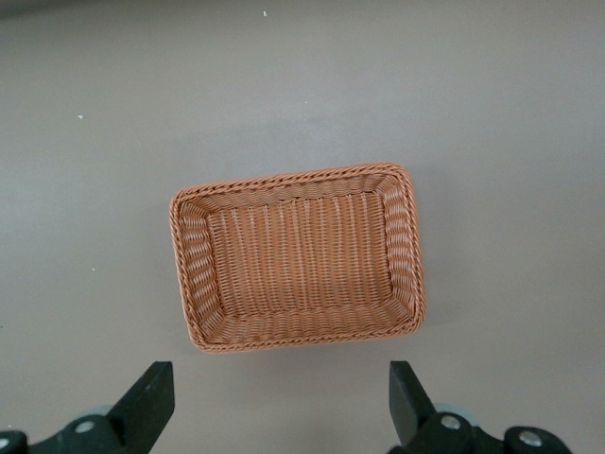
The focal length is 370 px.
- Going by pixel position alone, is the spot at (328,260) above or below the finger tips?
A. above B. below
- A. above
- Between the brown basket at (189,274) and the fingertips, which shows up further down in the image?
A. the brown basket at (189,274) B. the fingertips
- B. the fingertips
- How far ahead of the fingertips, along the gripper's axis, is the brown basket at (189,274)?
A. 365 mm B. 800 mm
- A. 365 mm
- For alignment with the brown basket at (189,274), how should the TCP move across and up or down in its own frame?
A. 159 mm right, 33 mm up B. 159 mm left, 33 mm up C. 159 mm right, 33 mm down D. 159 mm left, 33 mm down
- D. 159 mm left, 33 mm down
